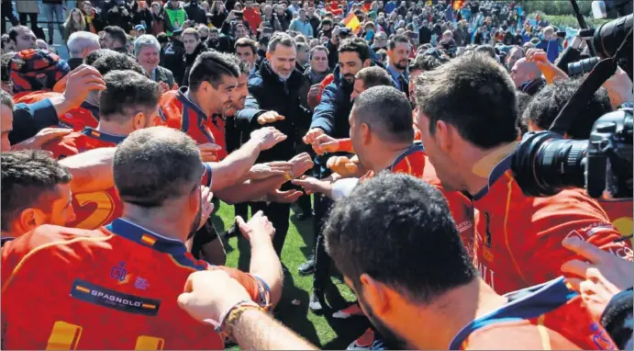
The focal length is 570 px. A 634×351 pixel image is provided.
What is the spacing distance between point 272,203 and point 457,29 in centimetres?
2103

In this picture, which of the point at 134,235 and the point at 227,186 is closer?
the point at 134,235

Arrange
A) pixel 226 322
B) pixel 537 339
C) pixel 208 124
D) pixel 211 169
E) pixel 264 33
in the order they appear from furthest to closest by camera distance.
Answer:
pixel 264 33 → pixel 208 124 → pixel 211 169 → pixel 226 322 → pixel 537 339

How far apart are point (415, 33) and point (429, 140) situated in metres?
18.0

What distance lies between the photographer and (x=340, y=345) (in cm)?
417

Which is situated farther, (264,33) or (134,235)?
(264,33)

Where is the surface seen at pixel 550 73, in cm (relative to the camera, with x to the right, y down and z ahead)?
(174, -76, 426)

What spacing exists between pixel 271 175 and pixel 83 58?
3593 millimetres

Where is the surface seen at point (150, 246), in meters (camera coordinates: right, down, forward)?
(-0.54, 0.23, 1.84)

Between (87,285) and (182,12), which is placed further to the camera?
(182,12)

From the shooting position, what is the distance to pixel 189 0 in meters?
16.6

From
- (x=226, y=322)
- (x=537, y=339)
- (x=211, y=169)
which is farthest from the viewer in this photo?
(x=211, y=169)

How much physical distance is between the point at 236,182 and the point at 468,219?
1.26 meters

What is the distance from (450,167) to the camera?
89.0 inches

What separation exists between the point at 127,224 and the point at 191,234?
41 cm

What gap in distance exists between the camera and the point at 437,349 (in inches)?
55.2

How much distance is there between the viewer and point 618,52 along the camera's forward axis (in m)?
1.99

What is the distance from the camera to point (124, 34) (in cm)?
731

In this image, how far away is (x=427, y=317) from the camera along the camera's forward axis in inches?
54.2

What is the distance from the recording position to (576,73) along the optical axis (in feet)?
14.0

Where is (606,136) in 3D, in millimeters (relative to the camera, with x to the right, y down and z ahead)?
(720, -97, 1423)

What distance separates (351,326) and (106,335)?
9.60ft

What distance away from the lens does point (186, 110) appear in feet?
13.5
